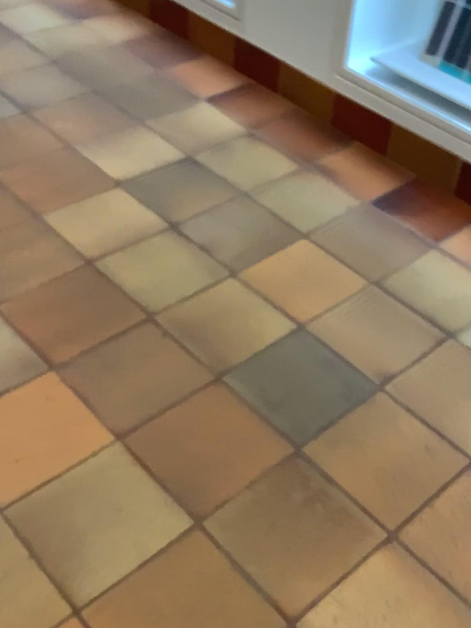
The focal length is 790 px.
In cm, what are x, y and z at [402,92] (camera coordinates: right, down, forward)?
(49, -66, 230)

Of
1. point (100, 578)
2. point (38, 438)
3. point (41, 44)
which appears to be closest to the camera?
point (100, 578)

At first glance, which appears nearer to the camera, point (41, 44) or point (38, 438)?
point (38, 438)

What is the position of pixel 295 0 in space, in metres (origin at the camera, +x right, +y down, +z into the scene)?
(0.19, -0.98, 2.43)

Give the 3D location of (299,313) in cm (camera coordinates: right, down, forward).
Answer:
(15, 0, 188)

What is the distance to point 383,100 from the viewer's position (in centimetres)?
232

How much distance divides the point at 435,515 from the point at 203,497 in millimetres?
436

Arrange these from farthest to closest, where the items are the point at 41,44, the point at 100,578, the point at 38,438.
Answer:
the point at 41,44, the point at 38,438, the point at 100,578

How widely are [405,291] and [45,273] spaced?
0.89 meters

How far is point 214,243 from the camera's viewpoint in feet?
6.78

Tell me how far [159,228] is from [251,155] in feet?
1.53

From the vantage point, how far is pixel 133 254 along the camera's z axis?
6.62 ft

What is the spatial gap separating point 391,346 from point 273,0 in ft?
4.32

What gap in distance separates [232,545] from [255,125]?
1497 mm

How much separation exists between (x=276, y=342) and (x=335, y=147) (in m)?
0.90

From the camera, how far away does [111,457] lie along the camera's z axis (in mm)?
1566

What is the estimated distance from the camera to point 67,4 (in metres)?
3.15

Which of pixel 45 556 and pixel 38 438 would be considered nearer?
pixel 45 556

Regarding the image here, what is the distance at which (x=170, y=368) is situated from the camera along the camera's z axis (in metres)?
1.74

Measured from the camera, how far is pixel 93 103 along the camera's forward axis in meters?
2.57

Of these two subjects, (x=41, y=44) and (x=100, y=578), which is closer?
(x=100, y=578)

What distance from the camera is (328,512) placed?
4.88 feet

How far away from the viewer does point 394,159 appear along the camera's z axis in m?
2.37
